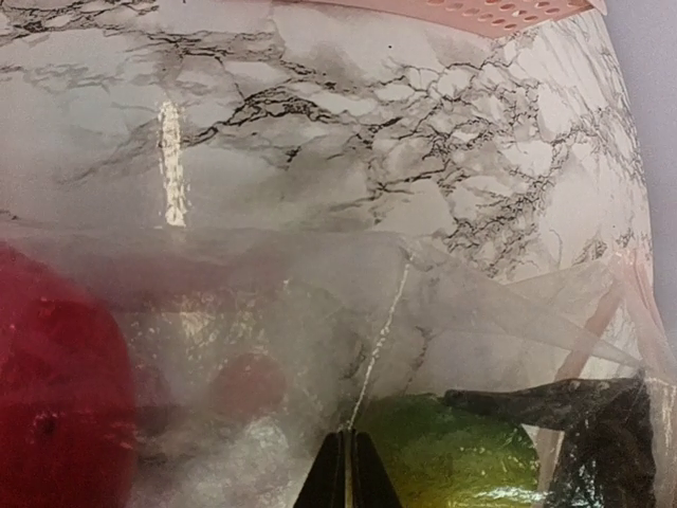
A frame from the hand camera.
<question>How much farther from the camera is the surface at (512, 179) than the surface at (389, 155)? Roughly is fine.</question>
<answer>5 centimeters</answer>
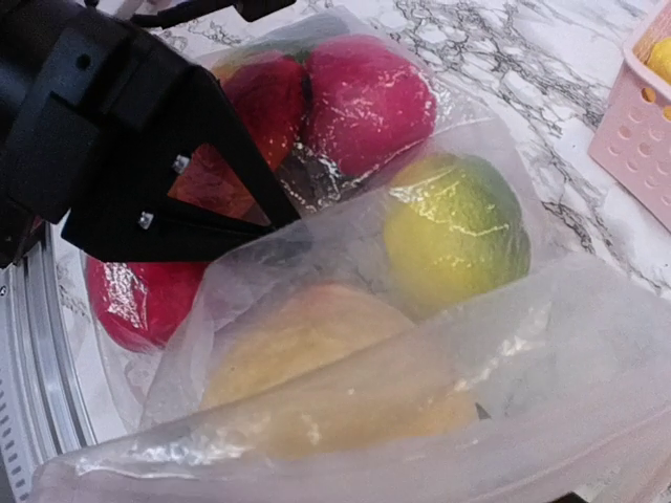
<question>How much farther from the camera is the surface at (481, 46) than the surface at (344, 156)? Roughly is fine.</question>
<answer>8 centimeters</answer>
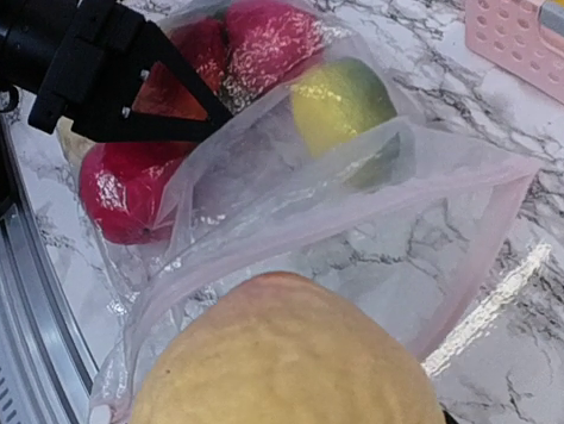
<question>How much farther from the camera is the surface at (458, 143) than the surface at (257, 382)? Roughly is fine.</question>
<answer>18 centimeters</answer>
